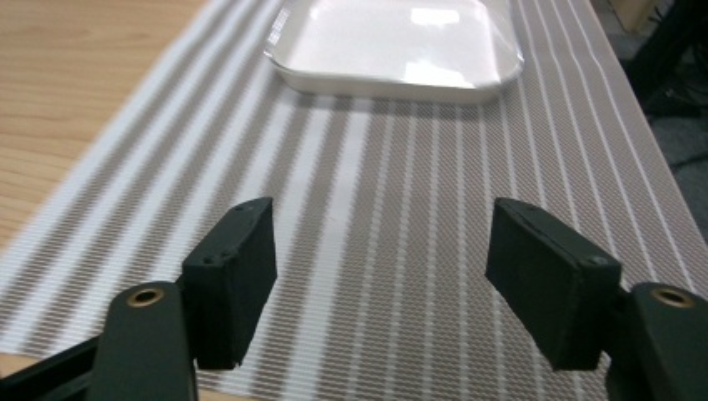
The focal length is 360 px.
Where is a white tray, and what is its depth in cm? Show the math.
Position in the image: (431, 50)
Edge pixels: (266, 51), (520, 51)
Apparent size = 520 - 266 = 254 px
True size ~ 15.7 cm
Depth = focal length * true size / apparent size = 360 * 15.7 / 254 = 22.3 cm
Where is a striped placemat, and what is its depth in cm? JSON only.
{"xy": [389, 324], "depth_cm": 13.9}
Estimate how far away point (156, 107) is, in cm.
22.1
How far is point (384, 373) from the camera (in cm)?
12.9
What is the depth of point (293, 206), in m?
0.174
